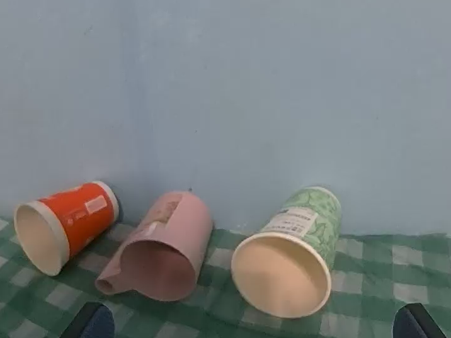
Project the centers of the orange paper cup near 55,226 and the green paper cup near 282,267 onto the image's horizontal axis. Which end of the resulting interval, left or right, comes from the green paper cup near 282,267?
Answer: Right
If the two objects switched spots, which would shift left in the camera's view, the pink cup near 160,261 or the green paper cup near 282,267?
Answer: The green paper cup
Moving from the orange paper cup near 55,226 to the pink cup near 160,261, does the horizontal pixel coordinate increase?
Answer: Yes
